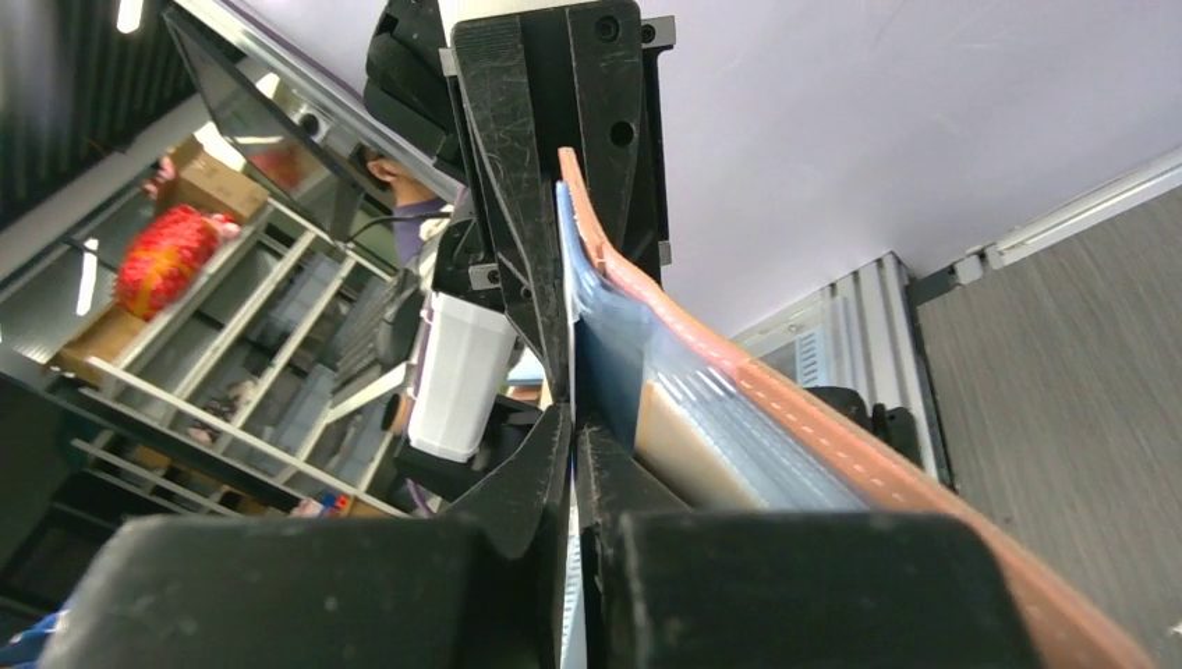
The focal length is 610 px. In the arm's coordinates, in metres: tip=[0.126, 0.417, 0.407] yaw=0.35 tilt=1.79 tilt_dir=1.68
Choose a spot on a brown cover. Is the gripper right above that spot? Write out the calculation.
Brown cover: at (1080, 640)
Where the gripper would land: below the picture
Gap right in the picture ≈ 0.062 m
Gap up in the picture ≈ -0.086 m, after correcting for the viewing angle (in raw pixels, the point is above the landing spot)
Picture right, in the arm's axes = (cos(yaw), sin(yaw)) = (cos(0.35), sin(0.35)) = (0.939, 0.343)
Picture up, in the arm's axes = (-sin(yaw), cos(yaw)) = (-0.343, 0.939)
Move = gap right × picture right + gap up × picture up = 0.062 × (0.939, 0.343) + (-0.086) × (-0.343, 0.939) = (0.088, -0.059) m
Target = tip + move = (0.126, 0.417) + (0.088, -0.059) = (0.214, 0.358) m
Distance to move = √(0.088² + (-0.059)²) = 0.106 m
Lined up (within 0.02 m)? 0.106 ≥ 0.02, so no
